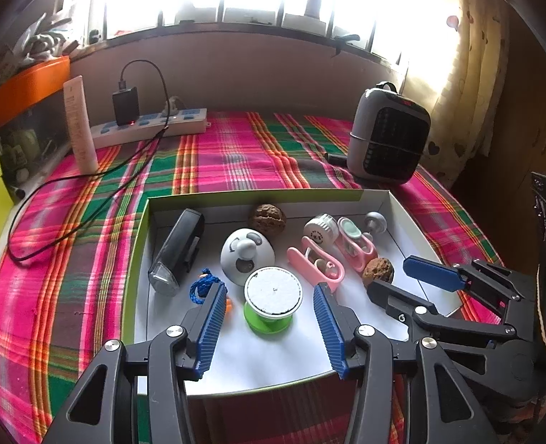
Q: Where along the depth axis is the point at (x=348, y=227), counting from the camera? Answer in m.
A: I'd say 0.18m.
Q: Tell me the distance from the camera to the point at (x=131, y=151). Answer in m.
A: The depth is 0.29m.
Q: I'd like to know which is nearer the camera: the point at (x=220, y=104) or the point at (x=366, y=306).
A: That's the point at (x=366, y=306).
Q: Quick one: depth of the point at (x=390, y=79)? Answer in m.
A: It's roughly 0.51m from the lens.
